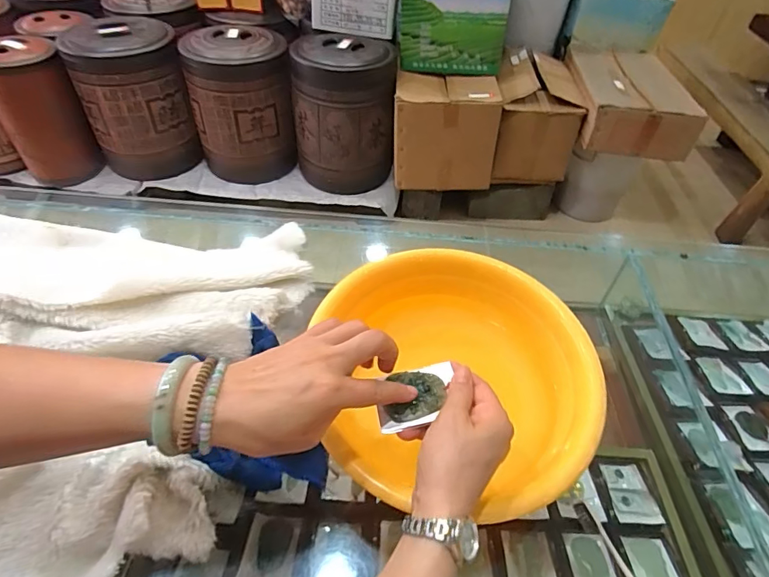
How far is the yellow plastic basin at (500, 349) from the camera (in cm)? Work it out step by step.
Edge pixels: (328, 430), (604, 428)
Actual span ≈ 28.8 cm
Span in the image = √((604 − 328)² + (430 − 428)²) = 276 px
Focal length ≈ 470 px
Depth = focal length × actual span / span in the image = 470 × 28.8 / 276 = 49.0 cm
